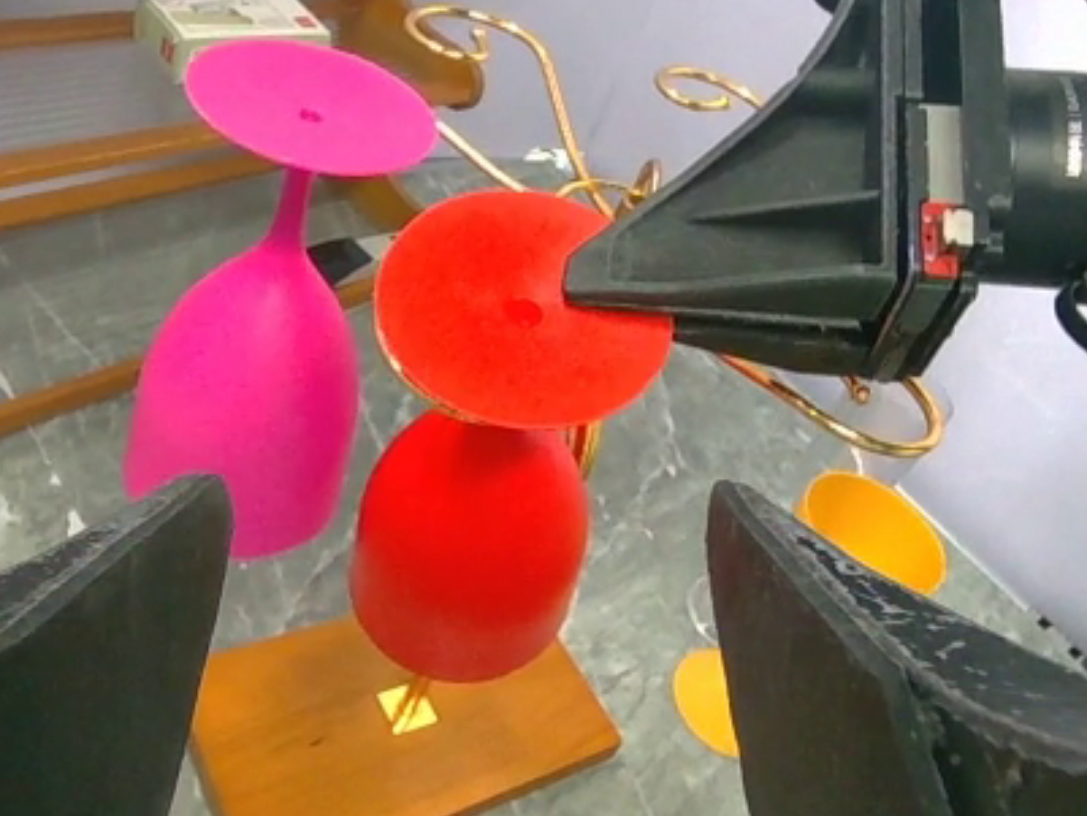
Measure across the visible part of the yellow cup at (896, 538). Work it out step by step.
Physical size ~ 7.9 cm
Edge pixels: (813, 483), (944, 570)
Apparent size = sqrt((944 - 813)**2 + (570 - 483)**2) = 157 px
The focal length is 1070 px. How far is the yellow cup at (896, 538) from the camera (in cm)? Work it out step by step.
Distance from the camera = focal length * physical size / apparent size = 1070 * 7.9 / 157 = 53.8 cm
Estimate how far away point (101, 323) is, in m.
0.70
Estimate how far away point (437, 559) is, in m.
0.32
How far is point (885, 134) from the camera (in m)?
0.26
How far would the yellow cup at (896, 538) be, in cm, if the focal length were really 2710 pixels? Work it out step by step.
Distance from the camera = focal length * physical size / apparent size = 2710 * 7.9 / 157 = 136.4 cm
